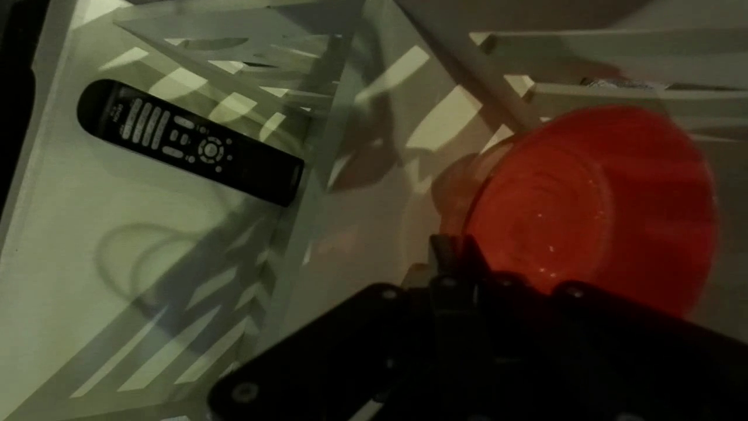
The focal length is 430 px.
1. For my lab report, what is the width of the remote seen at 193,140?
0.052 m.
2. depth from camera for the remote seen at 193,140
0.406 m.
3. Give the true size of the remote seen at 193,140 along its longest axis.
0.232 m.
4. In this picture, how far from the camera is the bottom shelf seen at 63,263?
0.380 m.
